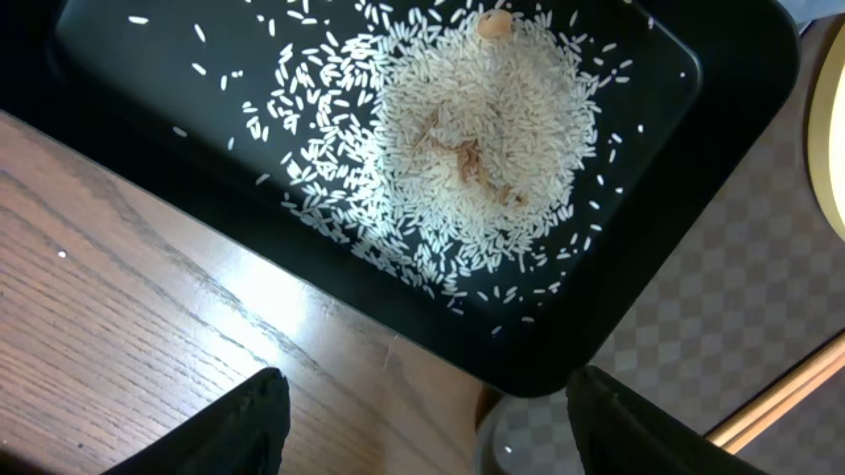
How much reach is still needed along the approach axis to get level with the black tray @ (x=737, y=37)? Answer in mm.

Looks like 128 mm.

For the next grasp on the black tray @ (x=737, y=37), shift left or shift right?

Going by the photo, right.

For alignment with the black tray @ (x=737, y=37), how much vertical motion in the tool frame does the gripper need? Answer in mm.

A correction of 70 mm up.

